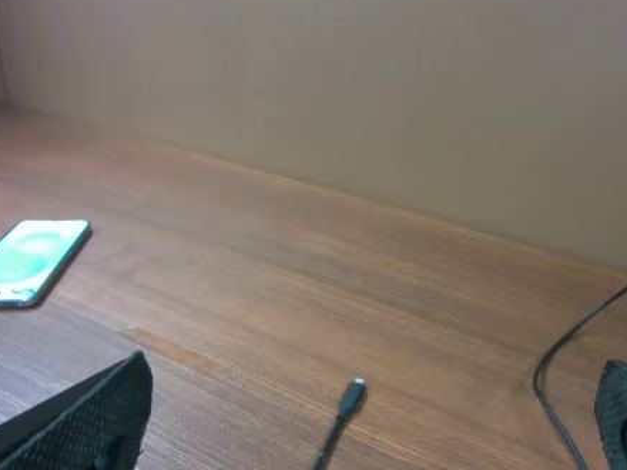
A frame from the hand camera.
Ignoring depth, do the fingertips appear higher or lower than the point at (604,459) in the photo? higher
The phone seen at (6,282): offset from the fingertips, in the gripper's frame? left 12.4in; down 5.7in; forward 10.1in
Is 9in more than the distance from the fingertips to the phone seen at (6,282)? no
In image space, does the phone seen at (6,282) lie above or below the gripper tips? above
